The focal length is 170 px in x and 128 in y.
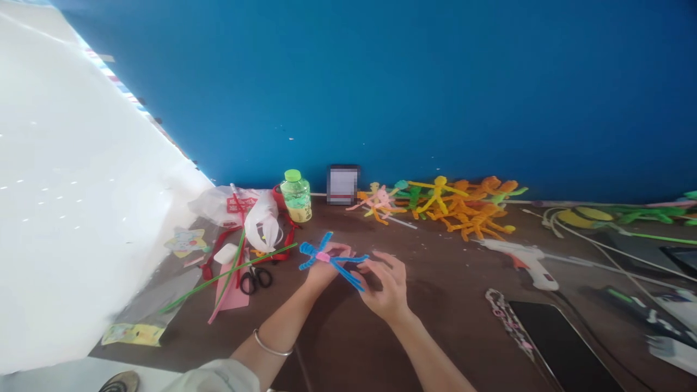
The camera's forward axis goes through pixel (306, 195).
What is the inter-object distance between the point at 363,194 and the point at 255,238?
313mm

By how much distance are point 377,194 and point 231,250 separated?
16.25 inches

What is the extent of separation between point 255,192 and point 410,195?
425mm

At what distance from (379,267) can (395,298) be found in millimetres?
59

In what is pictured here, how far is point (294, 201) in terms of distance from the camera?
38.0 centimetres

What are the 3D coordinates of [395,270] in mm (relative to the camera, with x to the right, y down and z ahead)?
(136, 152, 265)

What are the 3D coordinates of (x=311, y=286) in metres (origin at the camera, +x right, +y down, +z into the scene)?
(0.007, 0.211, 0.302)

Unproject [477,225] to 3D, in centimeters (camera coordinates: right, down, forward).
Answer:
(41.9, 9.7, 42.7)

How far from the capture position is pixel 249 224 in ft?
1.220

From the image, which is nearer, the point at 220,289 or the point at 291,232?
the point at 220,289

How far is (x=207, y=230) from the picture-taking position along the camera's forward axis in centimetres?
44.0

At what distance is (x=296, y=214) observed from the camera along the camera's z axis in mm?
431

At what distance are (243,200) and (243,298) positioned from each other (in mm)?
292

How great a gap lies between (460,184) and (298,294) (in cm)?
49.5

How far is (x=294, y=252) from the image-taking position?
1.311 ft

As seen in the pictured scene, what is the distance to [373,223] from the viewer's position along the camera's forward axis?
46.7cm

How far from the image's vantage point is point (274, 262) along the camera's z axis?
394 mm

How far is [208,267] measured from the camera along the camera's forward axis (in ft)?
1.298

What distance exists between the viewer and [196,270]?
0.391 m

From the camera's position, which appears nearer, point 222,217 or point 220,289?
point 220,289
